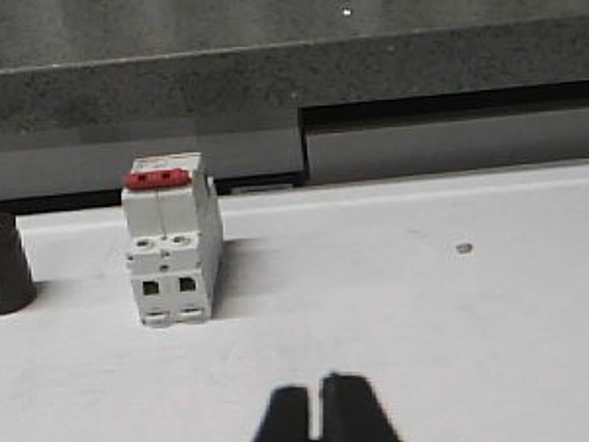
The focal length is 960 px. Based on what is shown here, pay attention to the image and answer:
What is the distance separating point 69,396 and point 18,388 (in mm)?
27

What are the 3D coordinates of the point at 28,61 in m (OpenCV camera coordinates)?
(-0.154, -0.093, 0.561)

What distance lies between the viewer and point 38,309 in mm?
505

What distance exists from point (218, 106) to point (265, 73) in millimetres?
35

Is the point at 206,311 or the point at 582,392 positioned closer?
the point at 582,392

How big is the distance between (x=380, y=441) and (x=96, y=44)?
20.34 inches

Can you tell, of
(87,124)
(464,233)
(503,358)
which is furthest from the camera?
(87,124)

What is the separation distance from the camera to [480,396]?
401mm

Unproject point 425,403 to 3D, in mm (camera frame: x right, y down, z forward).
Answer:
(54, 76, 401)

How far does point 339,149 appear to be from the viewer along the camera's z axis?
57.6 centimetres

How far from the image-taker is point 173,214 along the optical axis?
1.525 feet

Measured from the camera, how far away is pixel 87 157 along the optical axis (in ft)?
1.899

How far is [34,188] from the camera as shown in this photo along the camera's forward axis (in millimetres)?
592

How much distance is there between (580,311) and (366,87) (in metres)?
0.184

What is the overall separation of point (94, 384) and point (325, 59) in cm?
22.3

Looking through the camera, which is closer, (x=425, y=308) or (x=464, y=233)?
(x=425, y=308)

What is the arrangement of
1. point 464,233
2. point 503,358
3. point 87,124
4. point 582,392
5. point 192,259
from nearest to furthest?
point 582,392 → point 503,358 → point 192,259 → point 464,233 → point 87,124

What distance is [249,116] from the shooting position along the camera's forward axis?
563 millimetres

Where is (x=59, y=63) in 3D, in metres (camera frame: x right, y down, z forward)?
(-0.134, -0.090, 0.552)

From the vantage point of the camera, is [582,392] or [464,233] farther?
[464,233]

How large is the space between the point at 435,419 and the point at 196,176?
0.168 metres

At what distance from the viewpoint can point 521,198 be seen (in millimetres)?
548

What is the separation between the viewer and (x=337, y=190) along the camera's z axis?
58.3 centimetres
